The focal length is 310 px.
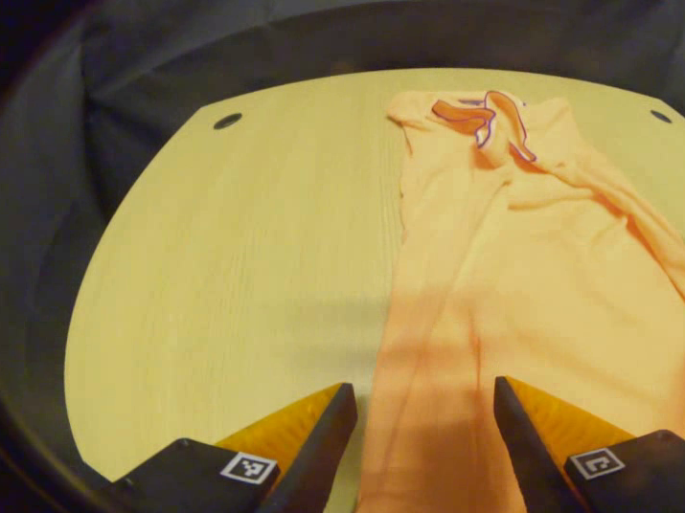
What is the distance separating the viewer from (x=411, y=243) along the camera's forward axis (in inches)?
9.60

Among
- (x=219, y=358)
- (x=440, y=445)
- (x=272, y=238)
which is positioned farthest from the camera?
(x=272, y=238)

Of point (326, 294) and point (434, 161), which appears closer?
point (326, 294)

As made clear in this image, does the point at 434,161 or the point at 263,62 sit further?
the point at 263,62

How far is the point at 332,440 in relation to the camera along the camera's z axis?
10.7 cm

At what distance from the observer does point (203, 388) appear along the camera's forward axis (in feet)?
0.683

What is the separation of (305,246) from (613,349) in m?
0.273

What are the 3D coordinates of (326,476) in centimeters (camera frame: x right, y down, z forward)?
(-1.3, 9.3, 8.9)

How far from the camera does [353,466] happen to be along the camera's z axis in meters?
0.153

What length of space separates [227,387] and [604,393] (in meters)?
0.276

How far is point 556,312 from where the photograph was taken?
0.180 m

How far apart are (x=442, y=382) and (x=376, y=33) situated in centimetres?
69.4

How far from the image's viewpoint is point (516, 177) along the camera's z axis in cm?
26.4

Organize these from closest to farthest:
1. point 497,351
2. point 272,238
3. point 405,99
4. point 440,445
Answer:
point 440,445, point 497,351, point 272,238, point 405,99

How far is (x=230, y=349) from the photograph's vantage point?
224mm

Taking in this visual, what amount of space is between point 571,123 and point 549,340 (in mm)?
376

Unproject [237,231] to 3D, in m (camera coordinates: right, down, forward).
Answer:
(-0.112, -0.029, 0.308)

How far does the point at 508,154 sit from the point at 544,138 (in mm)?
80

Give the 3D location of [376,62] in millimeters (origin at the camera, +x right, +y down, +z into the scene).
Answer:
(41, -480, 545)

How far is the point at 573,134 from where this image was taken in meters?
0.304

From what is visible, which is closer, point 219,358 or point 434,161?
point 219,358

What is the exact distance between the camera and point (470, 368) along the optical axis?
17.5 centimetres

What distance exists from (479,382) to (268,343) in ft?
0.504
